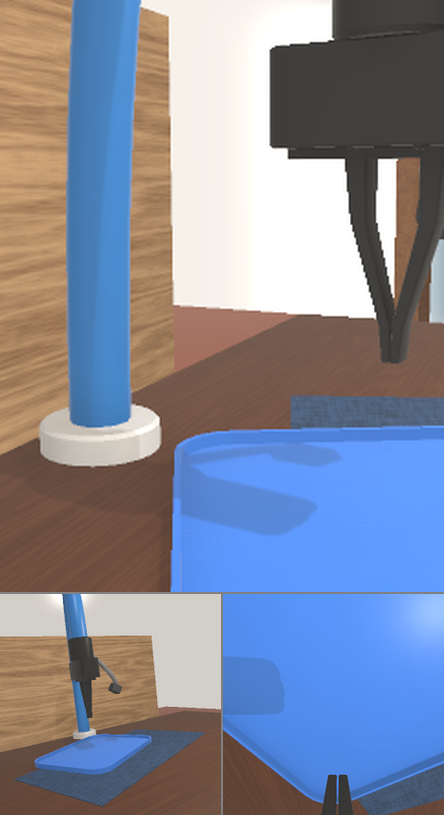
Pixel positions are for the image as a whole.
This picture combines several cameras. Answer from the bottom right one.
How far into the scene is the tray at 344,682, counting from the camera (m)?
It's roughly 0.177 m from the lens.

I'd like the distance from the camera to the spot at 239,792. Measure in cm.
About 27.1 cm.

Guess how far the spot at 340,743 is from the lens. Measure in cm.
Looks like 21.5 cm.

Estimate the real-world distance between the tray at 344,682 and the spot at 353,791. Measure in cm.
Close to 16.0 cm.

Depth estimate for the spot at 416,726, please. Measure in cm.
20.0 cm.

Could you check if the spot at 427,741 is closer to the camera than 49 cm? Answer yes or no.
yes

